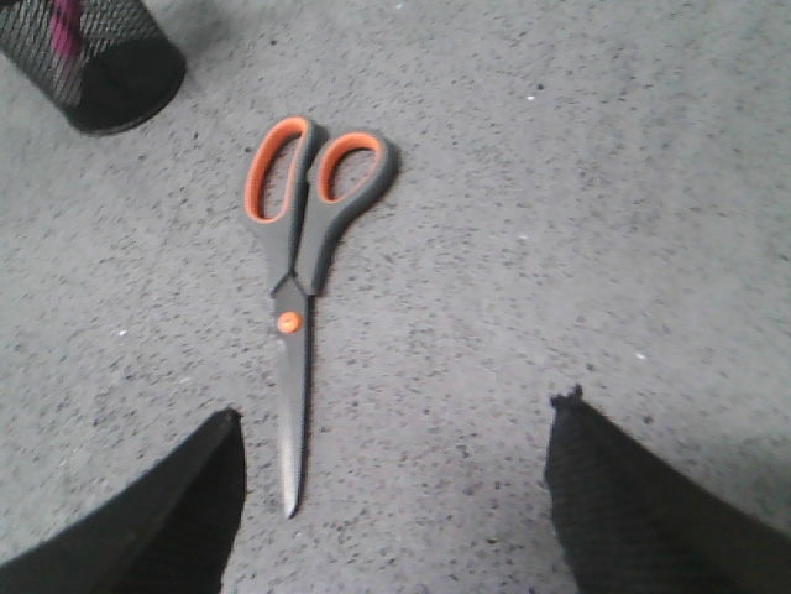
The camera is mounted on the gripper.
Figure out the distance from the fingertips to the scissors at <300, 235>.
~7.4 inches
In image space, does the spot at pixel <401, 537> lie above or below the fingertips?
below
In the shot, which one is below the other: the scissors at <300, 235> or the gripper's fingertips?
the gripper's fingertips
